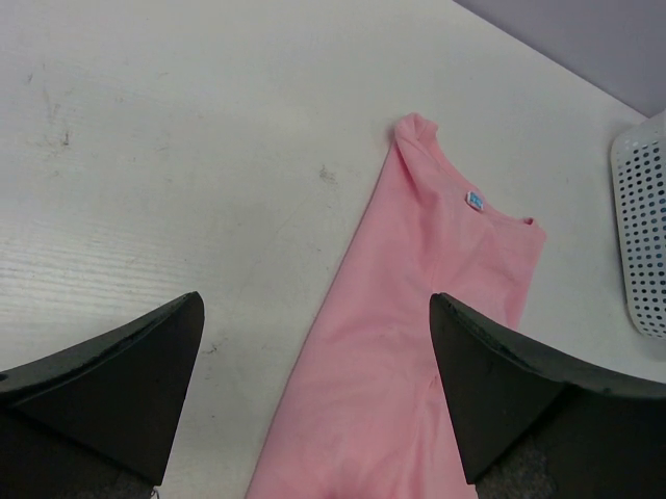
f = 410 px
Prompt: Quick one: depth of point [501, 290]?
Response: 0.442 meters.

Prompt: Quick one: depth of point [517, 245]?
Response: 0.453 meters.

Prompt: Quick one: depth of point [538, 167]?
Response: 0.508 meters.

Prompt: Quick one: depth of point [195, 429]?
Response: 0.275 meters.

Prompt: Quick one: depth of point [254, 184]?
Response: 0.321 meters.

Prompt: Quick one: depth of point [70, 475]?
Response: 0.074 meters.

